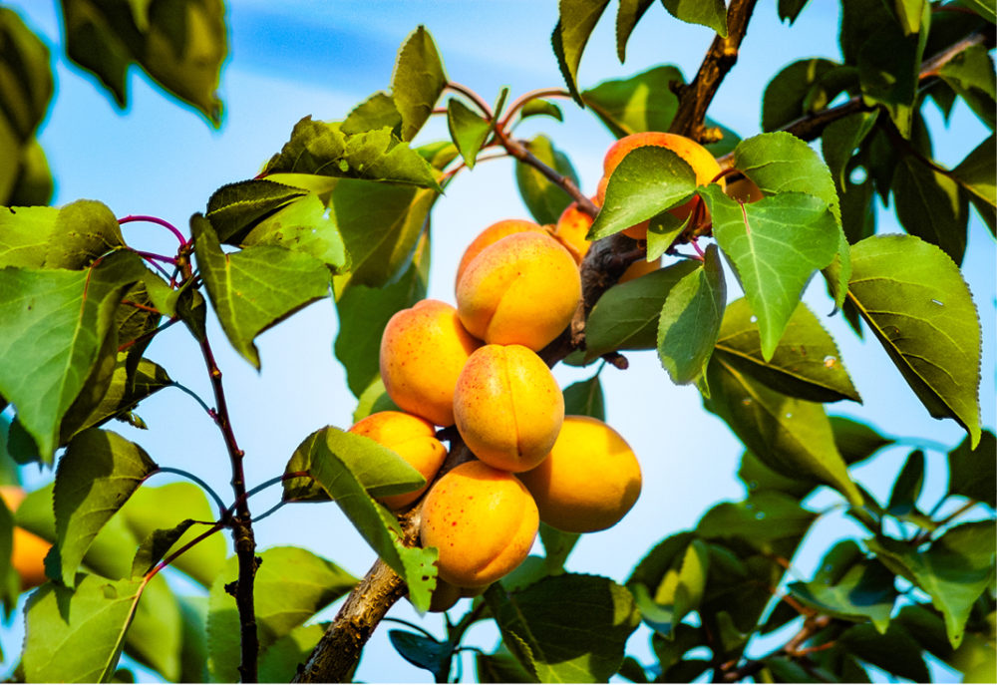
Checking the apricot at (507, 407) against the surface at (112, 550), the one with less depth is the apricot at (507, 407).
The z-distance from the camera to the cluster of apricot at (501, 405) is 490 mm.
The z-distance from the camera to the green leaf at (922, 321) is 499 mm.
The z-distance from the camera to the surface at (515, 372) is 500 mm.
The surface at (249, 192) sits 456 mm from the camera.
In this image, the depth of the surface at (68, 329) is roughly 412 mm.
